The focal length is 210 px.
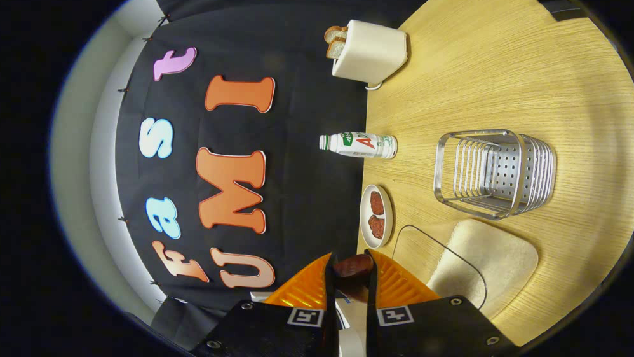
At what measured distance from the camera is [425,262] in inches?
12.71

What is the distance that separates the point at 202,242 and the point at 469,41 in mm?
1141

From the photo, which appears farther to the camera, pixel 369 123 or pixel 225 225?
pixel 225 225

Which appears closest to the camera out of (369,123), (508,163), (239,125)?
(508,163)

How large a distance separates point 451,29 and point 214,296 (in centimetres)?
150.7

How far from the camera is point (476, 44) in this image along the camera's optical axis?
159 mm

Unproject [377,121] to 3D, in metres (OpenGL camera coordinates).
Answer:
(0.182, 0.197, -0.579)

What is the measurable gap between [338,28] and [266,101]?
0.449m

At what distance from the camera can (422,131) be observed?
1.129 feet

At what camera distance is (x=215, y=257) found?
0.819m

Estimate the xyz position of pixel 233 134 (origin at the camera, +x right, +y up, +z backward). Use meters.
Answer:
(-0.331, 0.184, -0.735)

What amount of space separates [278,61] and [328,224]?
2.577 ft

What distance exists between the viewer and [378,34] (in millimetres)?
330

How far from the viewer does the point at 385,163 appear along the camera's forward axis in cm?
52.8

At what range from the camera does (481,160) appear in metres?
0.186

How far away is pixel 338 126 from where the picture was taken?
76.3cm
